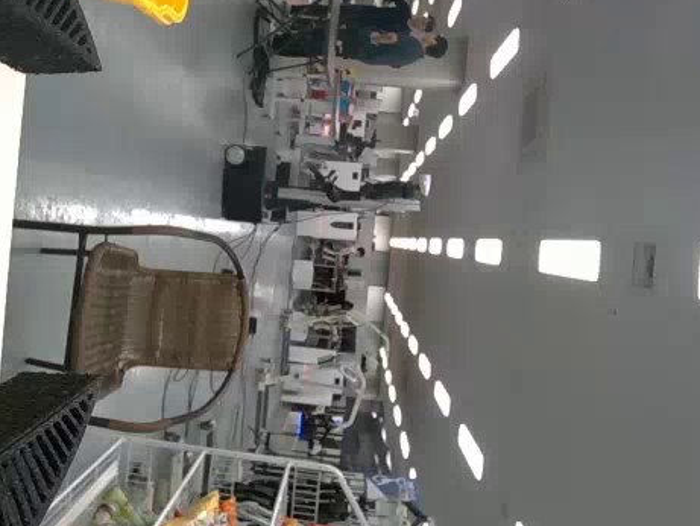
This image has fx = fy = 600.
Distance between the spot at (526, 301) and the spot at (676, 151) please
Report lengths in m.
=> roughly 2.40 metres
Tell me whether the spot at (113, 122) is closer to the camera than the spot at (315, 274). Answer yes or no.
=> Yes.
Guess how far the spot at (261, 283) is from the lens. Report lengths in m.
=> Roughly 6.81 metres from the viewpoint.
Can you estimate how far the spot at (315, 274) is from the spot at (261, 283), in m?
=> The distance is about 2.11 metres.
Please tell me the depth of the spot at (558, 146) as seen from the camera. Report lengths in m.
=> Looks like 4.95 metres.
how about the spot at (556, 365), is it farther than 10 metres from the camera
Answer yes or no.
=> No.
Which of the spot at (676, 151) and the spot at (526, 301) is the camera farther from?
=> Looks like the spot at (526, 301).
